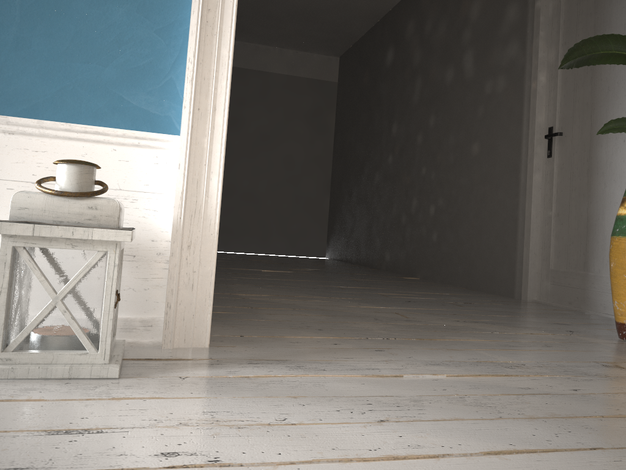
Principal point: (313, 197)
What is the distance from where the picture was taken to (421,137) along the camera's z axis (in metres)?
5.24

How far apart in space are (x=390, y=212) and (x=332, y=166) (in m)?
2.34

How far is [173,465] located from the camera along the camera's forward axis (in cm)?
77

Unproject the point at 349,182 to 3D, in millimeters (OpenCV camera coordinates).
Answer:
(489, -210, 7152)

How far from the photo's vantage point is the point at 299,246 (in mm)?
7834

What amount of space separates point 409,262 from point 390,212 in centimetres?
73

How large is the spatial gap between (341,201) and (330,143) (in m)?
1.06

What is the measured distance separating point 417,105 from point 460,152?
3.39 feet

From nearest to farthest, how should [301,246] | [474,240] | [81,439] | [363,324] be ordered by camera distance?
[81,439] → [363,324] → [474,240] → [301,246]

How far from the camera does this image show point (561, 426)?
107 cm

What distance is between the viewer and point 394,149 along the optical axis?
230 inches

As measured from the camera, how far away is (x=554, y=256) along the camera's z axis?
11.6ft

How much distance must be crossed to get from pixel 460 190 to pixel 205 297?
332cm

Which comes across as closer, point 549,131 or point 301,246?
point 549,131

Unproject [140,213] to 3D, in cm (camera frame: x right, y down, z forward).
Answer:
(-49, 4, 153)

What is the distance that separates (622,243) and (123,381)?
1.97m

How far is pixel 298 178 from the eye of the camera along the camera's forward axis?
25.8 feet

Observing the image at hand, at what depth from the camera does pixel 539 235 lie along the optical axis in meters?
3.66

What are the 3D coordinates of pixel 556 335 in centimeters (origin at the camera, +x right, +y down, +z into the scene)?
(101, 57, 224)

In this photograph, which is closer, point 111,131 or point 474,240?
point 111,131

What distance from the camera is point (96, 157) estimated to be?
4.95 feet

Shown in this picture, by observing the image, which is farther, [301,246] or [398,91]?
[301,246]

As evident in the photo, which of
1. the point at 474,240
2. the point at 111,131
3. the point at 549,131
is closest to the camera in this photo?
the point at 111,131
